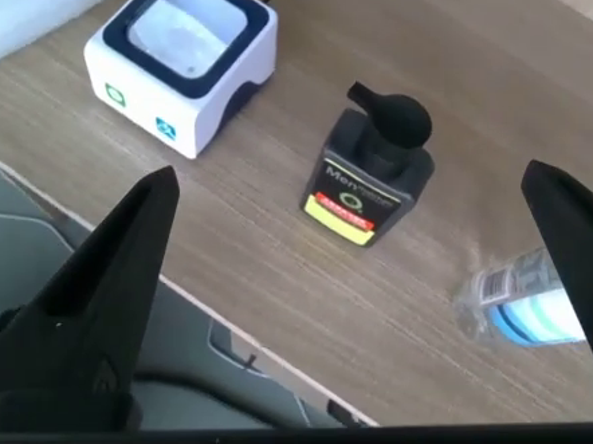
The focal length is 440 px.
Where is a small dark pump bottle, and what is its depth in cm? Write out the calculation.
Pixel: (373, 171)
Edges: (325, 144), (422, 188)
Size in pixels = √((422 − 325)² + (188 − 144)²) = 107 px
Real size ≈ 6.2 cm
Distance = focal length × real size / size in pixels = 440 × 6.2 / 107 = 25.5 cm
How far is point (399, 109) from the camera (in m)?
0.225
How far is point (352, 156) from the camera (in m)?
0.249
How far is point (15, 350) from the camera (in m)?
0.067
